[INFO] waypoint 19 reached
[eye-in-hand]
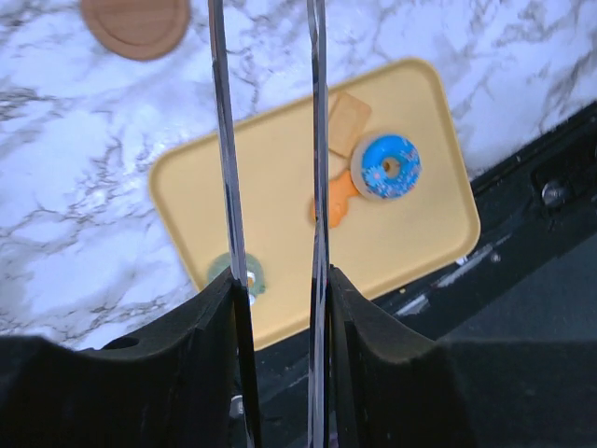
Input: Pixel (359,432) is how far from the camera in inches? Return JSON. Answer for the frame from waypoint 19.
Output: {"result_in": 2.7}
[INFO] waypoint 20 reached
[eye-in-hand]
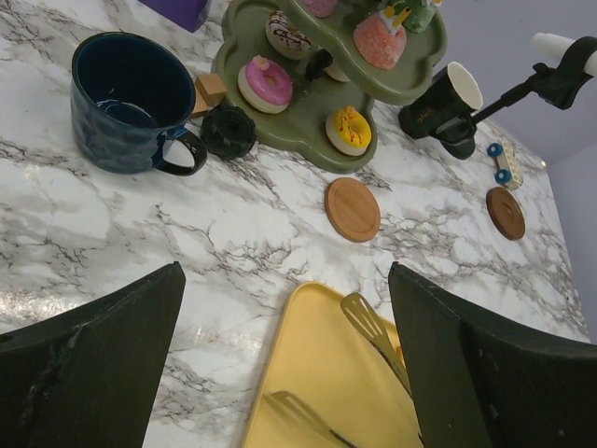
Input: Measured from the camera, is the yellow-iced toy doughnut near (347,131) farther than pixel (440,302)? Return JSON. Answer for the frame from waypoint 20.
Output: {"result": true}
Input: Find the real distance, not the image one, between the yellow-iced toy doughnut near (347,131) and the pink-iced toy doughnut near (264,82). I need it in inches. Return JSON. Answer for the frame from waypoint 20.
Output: {"result_in": 4.9}
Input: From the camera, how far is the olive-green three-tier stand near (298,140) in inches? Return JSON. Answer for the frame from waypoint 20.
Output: {"result_in": 17.9}
